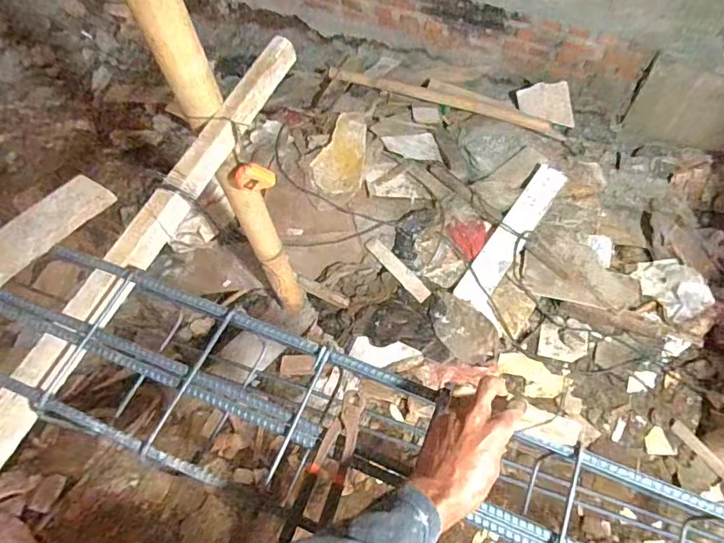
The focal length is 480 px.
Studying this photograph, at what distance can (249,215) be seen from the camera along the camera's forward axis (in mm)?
1112

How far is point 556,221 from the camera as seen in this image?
5.096 ft

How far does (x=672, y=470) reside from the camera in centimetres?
120.9

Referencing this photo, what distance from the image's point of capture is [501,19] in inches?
69.51

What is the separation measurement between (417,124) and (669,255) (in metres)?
0.974

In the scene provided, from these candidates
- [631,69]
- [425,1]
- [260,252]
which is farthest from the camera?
[425,1]

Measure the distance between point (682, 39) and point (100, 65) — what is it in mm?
2304

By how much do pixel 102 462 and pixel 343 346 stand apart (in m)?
0.729

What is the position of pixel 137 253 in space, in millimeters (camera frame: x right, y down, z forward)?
(-329, -26, 745)

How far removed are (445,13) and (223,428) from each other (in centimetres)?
169.1

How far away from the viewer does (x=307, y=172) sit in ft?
5.283

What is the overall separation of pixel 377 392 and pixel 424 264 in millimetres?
414

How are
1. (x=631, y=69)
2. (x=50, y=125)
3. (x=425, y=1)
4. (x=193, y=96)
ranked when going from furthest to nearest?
(x=50, y=125), (x=425, y=1), (x=631, y=69), (x=193, y=96)

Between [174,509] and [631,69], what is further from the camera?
[631,69]

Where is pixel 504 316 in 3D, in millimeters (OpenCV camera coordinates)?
(431, 135, 1436)

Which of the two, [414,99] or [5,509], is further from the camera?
[414,99]

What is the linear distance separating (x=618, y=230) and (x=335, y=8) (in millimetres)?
1399

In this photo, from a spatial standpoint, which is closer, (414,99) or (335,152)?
(335,152)

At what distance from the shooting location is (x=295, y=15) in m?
2.084

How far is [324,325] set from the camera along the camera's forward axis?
152.2cm

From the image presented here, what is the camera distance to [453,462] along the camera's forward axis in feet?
1.522

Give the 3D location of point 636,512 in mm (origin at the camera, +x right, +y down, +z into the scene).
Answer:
(715, 627, 1208)

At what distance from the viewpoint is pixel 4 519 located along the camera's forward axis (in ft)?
4.490
